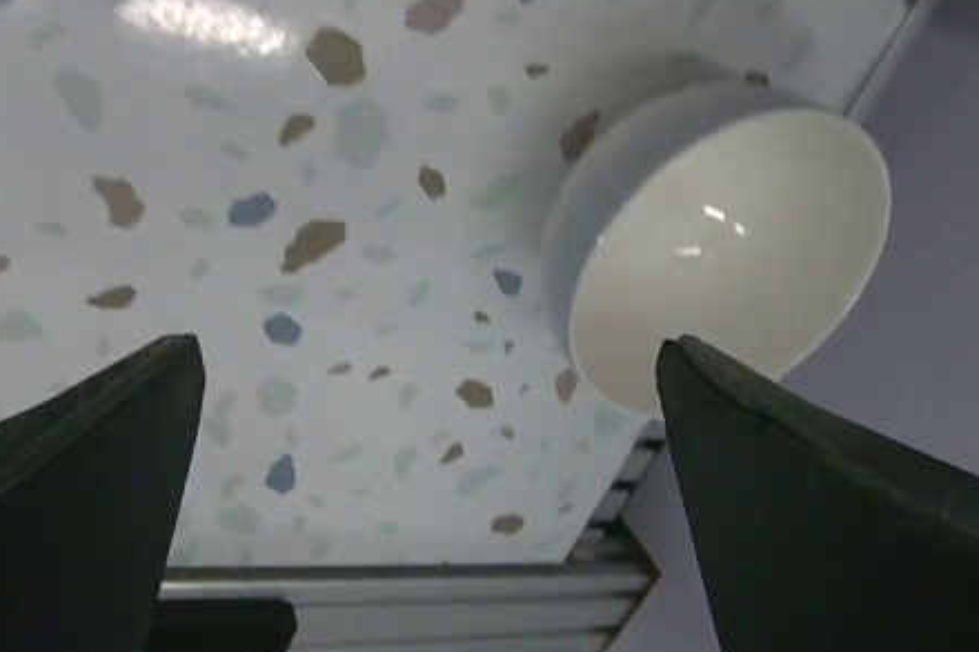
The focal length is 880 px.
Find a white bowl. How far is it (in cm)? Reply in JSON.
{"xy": [724, 216], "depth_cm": 35.5}
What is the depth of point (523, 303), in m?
0.347
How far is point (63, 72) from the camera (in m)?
0.243
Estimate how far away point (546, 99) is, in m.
0.300
